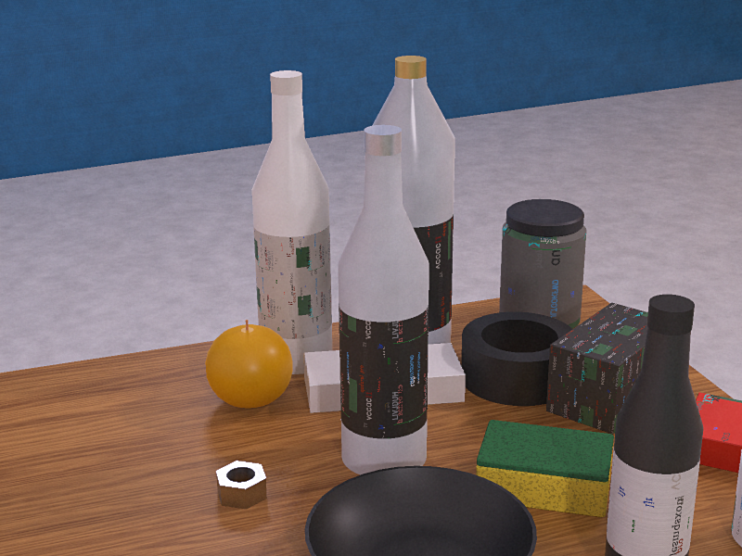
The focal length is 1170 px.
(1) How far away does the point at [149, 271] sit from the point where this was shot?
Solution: 3195 millimetres.
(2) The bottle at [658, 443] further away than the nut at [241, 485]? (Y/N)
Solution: N.
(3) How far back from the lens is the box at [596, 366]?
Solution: 1068 millimetres.
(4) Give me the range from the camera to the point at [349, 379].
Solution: 994 millimetres.
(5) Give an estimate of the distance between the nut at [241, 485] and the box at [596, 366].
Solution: 340 millimetres.
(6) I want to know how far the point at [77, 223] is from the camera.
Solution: 3548 millimetres.
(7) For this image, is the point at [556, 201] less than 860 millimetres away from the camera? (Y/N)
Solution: N.
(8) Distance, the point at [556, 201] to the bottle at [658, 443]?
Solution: 523 millimetres.
